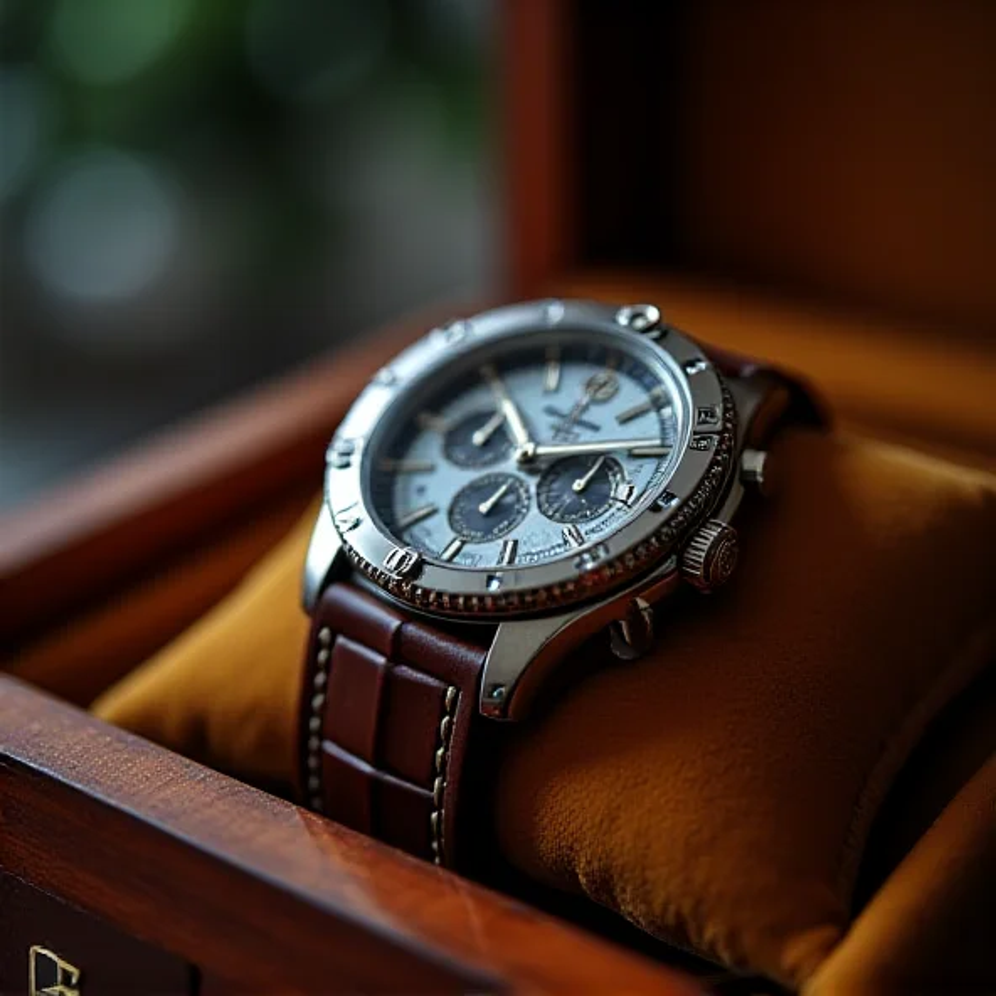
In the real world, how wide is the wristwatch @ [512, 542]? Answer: 3.8 cm
